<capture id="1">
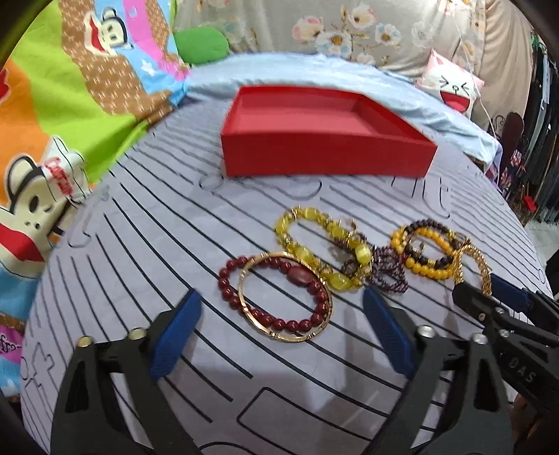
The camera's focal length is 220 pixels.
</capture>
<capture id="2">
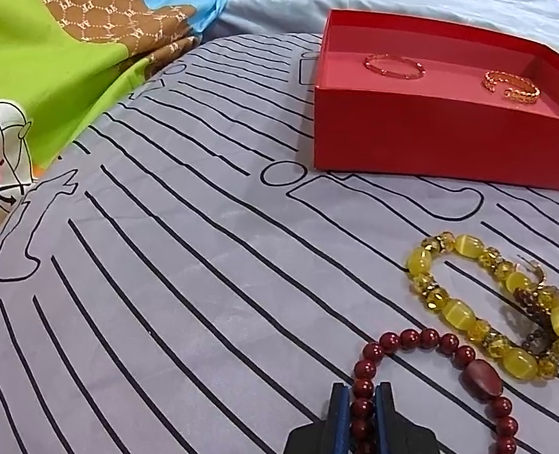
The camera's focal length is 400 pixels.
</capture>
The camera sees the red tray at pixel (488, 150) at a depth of 0.19 m.
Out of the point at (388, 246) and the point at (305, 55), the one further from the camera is the point at (305, 55).
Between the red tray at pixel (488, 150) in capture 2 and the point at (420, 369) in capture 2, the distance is 0.13 m.
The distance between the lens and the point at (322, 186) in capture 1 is 0.20 m.
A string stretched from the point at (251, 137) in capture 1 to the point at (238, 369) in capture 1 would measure 0.17 m.
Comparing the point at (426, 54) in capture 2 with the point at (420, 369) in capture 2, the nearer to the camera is the point at (420, 369) in capture 2.
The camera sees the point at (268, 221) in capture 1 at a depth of 0.17 m.
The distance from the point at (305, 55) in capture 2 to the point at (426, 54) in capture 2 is 0.13 m.
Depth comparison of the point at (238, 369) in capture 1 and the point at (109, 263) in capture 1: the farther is the point at (109, 263) in capture 1.
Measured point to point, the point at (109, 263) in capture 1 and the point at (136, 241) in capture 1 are 0.03 m apart.
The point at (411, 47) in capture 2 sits 0.37 m from the camera.
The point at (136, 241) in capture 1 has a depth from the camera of 0.15 m.
